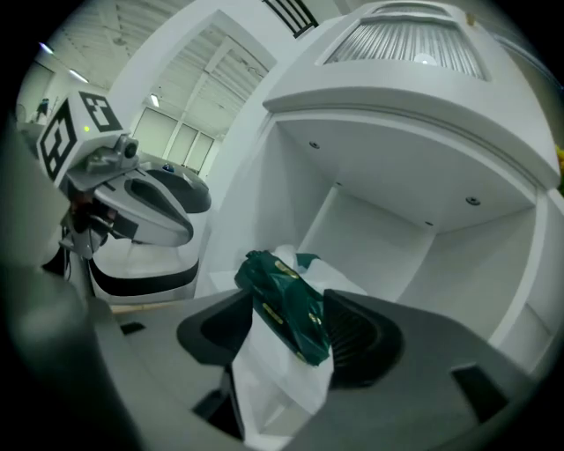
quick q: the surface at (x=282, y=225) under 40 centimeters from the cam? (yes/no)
yes
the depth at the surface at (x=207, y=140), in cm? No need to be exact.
Roughly 448 centimeters.
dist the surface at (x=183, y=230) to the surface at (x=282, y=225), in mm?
165 millimeters or so.
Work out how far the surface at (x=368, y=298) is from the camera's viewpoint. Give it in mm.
63 millimeters.
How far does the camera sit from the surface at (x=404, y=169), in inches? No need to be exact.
Depth: 4 inches.
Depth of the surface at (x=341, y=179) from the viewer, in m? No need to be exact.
I'd say 0.23 meters.
